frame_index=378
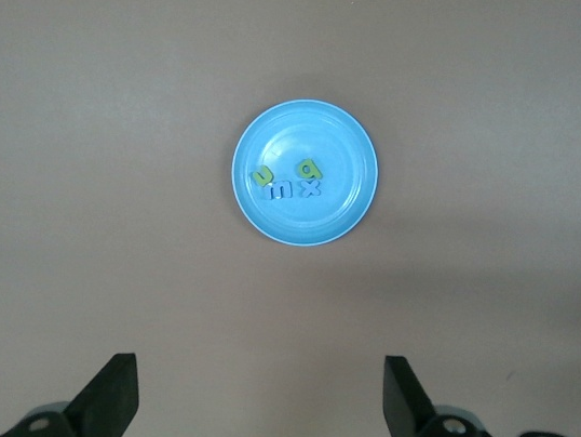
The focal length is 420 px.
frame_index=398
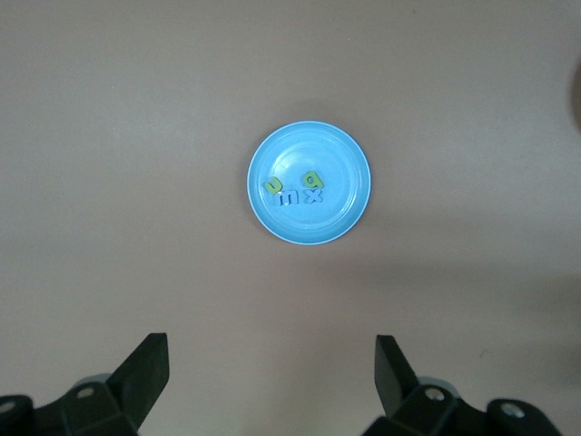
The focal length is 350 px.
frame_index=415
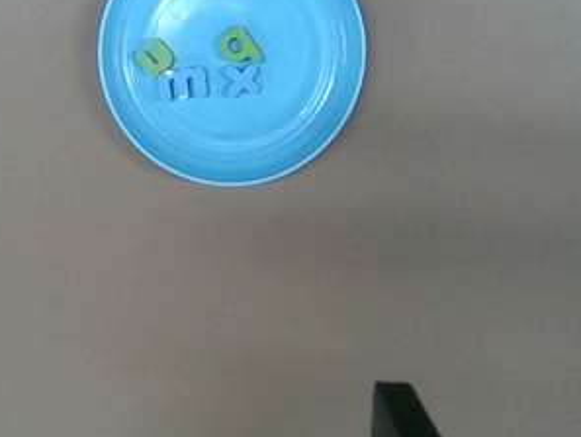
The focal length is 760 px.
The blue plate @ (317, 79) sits 58.1 cm from the camera.
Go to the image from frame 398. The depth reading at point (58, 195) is 59.5 cm.
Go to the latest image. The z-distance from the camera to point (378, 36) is 59.1 cm.
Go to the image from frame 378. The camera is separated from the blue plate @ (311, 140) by 58.7 cm.
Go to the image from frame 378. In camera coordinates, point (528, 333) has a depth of 64.0 cm.
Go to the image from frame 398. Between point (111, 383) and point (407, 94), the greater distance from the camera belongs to point (407, 94).
